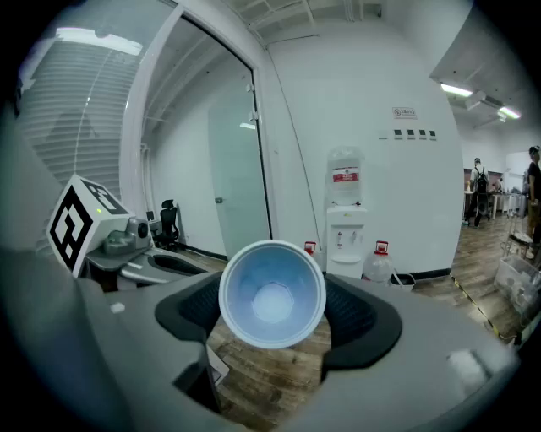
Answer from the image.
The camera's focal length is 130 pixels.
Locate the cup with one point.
(273, 294)

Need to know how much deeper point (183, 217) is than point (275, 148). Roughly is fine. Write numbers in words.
one hundred ten centimetres

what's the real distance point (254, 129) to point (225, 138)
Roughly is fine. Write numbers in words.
forty-two centimetres

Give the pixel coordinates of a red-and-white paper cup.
red-and-white paper cup not found

